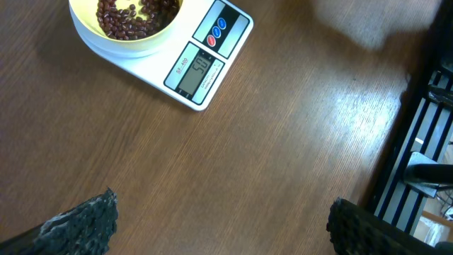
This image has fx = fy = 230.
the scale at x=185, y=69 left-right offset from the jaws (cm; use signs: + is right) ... -5
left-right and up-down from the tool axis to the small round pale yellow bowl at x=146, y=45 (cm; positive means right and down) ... (-9, -4)
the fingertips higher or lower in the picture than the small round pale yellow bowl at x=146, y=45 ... lower
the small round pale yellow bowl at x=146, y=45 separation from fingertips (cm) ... 23
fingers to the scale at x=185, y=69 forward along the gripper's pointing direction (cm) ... 23
